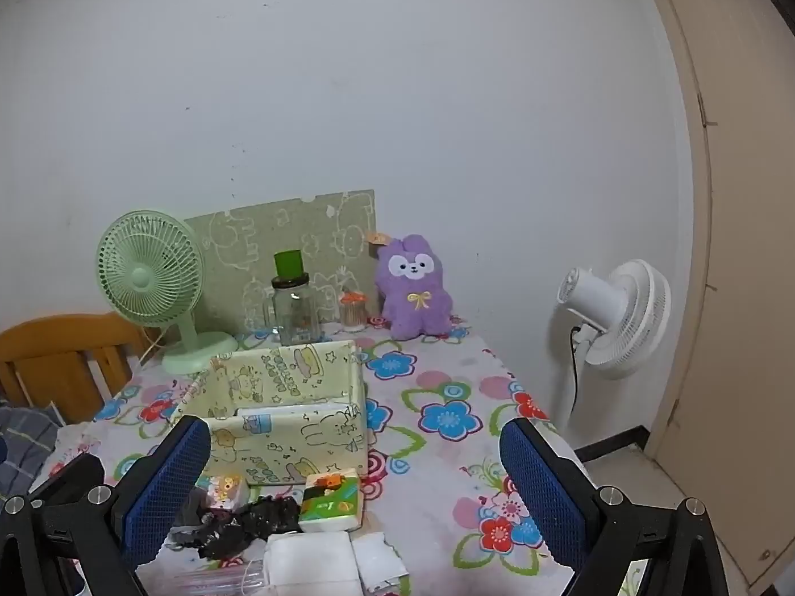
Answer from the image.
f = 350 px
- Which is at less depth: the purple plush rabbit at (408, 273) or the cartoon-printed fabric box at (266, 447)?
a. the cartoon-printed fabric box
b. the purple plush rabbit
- a. the cartoon-printed fabric box
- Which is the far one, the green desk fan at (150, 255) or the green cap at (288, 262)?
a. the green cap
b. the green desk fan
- a. the green cap
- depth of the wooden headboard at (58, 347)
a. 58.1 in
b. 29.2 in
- b. 29.2 in
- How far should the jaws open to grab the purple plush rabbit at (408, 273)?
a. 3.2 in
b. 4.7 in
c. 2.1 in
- b. 4.7 in
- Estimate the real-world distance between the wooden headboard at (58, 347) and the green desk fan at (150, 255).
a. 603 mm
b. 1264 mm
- a. 603 mm
